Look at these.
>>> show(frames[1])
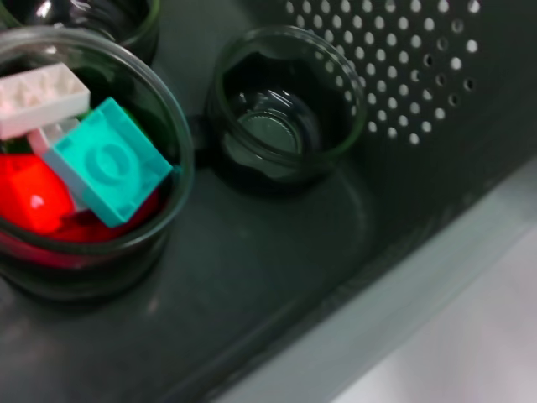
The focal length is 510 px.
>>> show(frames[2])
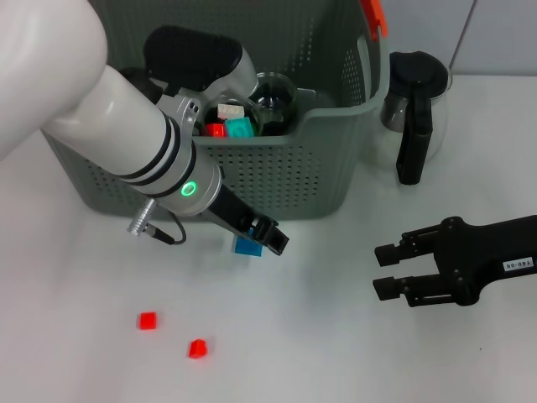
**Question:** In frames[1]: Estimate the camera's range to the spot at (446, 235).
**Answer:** The camera is 10.1 cm from the spot at (446, 235).

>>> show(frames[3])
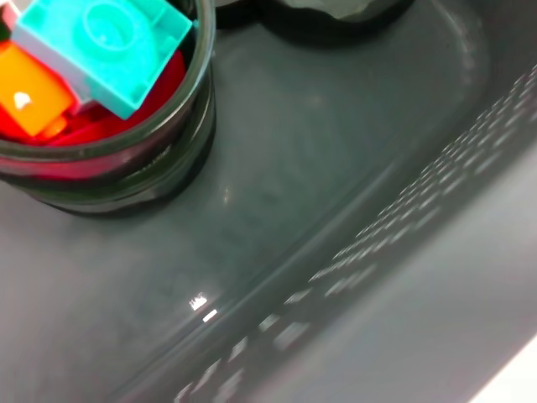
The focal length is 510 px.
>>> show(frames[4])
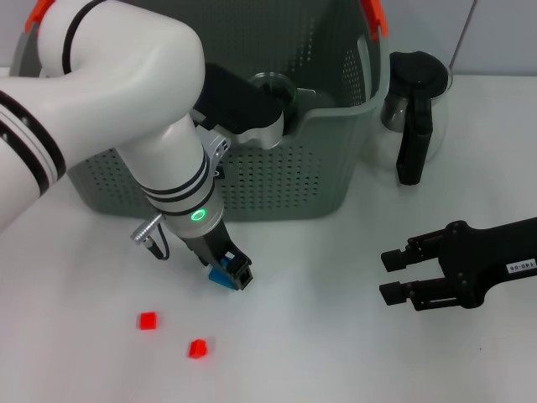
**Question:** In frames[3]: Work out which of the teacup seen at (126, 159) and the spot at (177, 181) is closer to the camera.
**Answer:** The teacup seen at (126, 159), I think.

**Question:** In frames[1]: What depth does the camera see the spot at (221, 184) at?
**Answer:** 26.4 cm or so.

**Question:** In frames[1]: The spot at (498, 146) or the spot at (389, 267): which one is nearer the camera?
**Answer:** The spot at (389, 267), it seems.

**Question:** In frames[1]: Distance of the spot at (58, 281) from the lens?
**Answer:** Somewhere near 17.3 cm.

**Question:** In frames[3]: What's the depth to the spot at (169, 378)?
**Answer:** It's about 18.2 cm away.

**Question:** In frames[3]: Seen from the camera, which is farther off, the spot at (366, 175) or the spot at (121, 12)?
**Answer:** The spot at (366, 175), by depth.

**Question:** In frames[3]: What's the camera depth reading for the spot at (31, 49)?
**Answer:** Roughly 12.0 cm from the viewpoint.

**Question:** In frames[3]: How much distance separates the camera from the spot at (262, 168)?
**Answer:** Approximately 20.0 cm.

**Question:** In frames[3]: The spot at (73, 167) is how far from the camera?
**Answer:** Estimated at 11.4 cm.

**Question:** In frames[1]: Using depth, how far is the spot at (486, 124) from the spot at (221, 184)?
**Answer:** My estimate is 12.7 cm.

